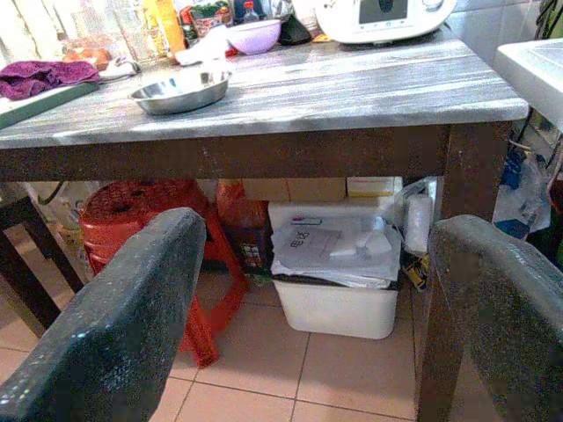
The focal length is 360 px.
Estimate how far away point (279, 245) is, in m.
0.951
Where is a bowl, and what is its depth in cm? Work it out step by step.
Position in the image: (257, 37)
Endpoints: (230, 42), (279, 33)
Size in pixels = sqrt((279 - 230)^2 + (42 - 33)^2) = 50 px
True size ≈ 12.4 cm
Distance = focal length * true size / size in pixels = 360 * 12.4 / 50 = 89.3 cm
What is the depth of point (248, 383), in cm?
92.2
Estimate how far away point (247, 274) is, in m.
1.268
